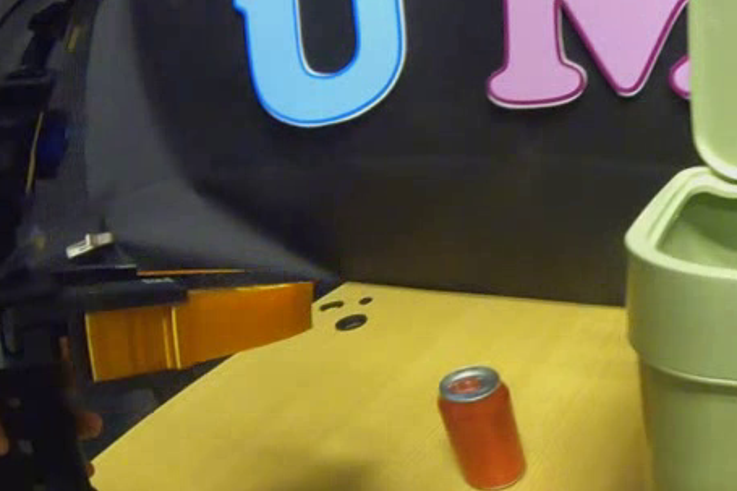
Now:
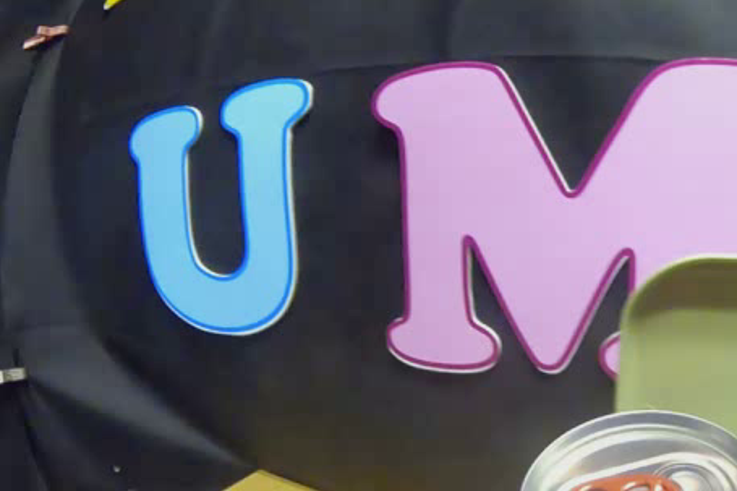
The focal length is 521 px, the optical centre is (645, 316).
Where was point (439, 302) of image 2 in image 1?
[533, 51]
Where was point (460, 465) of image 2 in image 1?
[546, 217]
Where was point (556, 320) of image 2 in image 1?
[633, 50]
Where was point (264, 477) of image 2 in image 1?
[352, 286]
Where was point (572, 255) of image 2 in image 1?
[644, 0]
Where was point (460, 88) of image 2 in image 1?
out of view
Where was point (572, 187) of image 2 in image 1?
out of view
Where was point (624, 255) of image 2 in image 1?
[686, 6]
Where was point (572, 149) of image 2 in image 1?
out of view
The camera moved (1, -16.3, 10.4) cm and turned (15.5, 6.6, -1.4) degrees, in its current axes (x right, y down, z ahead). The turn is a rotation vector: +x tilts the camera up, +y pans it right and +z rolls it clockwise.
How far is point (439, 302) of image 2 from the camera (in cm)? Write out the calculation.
In image 1: (533, 51)
Lens distortion: too large to triangulate
Estimated depth ≈ 43.3 cm
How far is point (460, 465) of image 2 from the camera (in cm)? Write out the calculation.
In image 1: (546, 217)
Lens distortion: too large to triangulate
Estimated depth ≈ 54.2 cm
